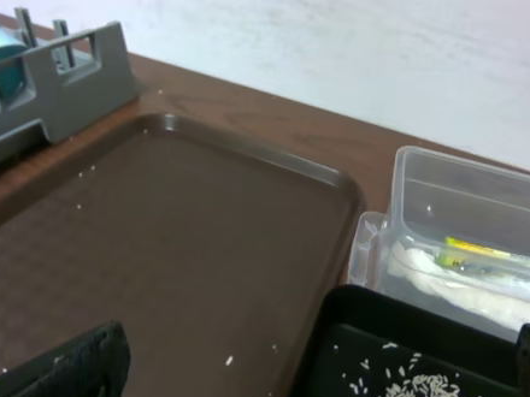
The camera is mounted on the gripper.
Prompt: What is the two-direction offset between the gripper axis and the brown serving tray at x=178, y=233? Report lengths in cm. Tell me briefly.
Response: The gripper should go 13.0 centimetres left and 9.6 centimetres down.

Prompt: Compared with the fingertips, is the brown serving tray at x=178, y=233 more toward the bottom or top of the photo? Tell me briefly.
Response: The brown serving tray at x=178, y=233 is nearer the top of the photo than the fingertips.

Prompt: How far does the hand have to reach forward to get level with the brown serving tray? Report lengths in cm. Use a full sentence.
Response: The fingertips would come level with the brown serving tray after a forward move of 25.1 centimetres.

